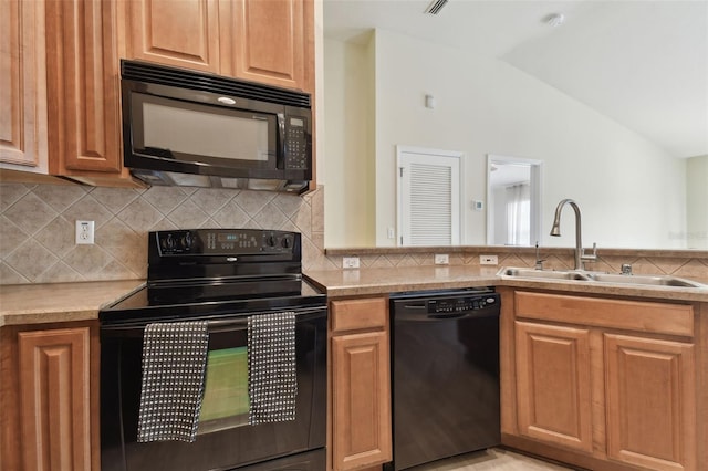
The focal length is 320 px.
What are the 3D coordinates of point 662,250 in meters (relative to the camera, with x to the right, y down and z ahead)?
(1.63, 0.08, 1.67)

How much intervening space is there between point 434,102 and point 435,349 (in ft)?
9.71

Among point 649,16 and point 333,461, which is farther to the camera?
point 649,16

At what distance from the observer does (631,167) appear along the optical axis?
4.99 meters

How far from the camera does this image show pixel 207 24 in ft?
4.62

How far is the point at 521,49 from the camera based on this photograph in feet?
12.1

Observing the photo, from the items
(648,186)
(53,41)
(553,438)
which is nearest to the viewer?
(53,41)

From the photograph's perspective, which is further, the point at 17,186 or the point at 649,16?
the point at 649,16

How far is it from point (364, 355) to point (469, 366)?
55cm

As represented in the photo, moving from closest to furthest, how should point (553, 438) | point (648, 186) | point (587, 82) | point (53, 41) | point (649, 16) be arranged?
point (53, 41)
point (553, 438)
point (649, 16)
point (587, 82)
point (648, 186)

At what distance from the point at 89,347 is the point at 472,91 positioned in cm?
415

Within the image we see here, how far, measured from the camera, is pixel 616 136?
4801mm

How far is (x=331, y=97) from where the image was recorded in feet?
11.0

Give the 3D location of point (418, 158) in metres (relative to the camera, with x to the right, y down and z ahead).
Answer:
(0.73, -0.86, 3.54)

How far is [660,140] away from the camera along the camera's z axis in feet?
17.5

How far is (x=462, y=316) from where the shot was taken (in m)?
1.52

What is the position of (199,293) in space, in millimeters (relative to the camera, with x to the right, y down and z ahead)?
(-635, 239, 1296)

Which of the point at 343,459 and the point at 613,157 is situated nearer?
the point at 343,459

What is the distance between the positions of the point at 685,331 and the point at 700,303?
0.13m

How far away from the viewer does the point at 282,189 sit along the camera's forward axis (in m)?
1.77

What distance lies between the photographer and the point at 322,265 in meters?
1.95

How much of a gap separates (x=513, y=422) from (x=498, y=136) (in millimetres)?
3391

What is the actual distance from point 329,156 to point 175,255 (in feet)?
6.90
